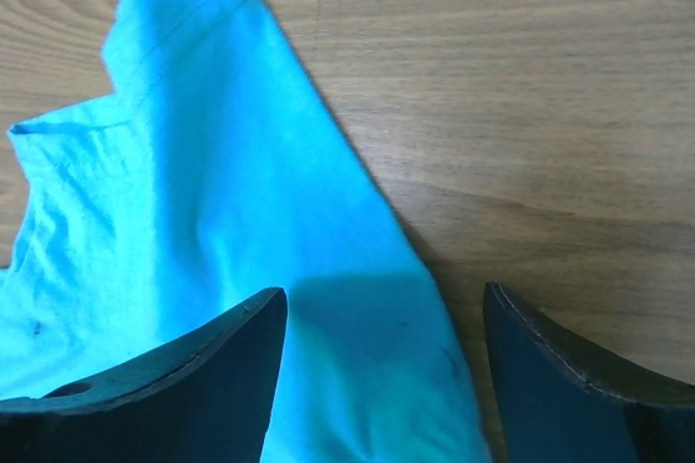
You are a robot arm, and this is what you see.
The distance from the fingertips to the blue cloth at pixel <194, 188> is 75 millimeters.
